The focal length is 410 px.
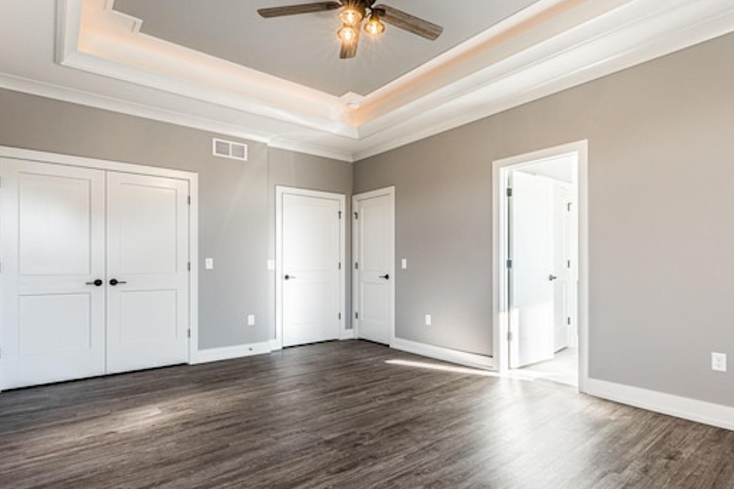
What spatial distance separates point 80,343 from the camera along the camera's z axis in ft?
12.5

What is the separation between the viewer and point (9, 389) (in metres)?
3.45

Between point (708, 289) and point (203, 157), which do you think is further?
point (203, 157)

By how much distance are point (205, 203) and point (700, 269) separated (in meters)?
4.55

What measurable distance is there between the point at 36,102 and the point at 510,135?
4364 mm

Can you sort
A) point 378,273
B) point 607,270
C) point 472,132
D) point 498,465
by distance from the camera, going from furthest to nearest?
1. point 378,273
2. point 472,132
3. point 607,270
4. point 498,465

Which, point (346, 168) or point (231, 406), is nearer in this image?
point (231, 406)

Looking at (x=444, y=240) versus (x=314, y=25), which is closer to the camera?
(x=314, y=25)

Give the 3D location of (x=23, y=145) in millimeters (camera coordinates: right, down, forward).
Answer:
(-3018, -868, 3599)

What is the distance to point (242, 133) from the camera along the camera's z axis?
16.0 feet

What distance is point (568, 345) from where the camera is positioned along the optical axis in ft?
17.4

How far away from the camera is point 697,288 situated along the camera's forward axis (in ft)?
9.34

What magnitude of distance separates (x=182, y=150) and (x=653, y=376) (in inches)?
190

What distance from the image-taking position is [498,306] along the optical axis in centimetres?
408

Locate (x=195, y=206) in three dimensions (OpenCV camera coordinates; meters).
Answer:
(-1.91, -0.41, 4.53)

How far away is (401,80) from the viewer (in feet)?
14.0

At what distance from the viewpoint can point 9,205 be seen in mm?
3514

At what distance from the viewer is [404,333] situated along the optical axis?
5.11 meters

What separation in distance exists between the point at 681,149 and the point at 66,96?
16.8ft

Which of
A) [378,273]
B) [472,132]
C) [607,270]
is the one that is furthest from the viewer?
[378,273]

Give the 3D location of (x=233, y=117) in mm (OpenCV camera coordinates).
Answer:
(-1442, -1363, 4459)

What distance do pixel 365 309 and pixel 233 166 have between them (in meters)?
2.58

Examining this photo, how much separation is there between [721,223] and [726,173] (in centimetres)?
33
